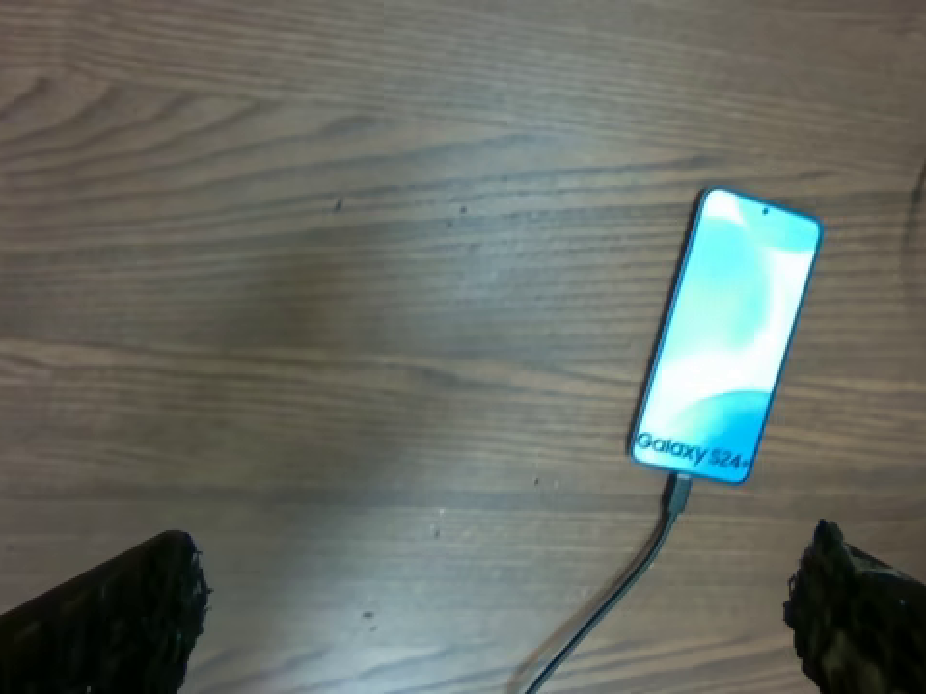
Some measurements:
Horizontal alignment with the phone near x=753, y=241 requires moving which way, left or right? right
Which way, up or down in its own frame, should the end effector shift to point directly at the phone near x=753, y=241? down
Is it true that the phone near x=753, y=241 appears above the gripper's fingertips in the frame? yes
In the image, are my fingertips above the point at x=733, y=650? yes
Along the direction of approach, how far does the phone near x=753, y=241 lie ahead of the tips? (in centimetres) 26.4
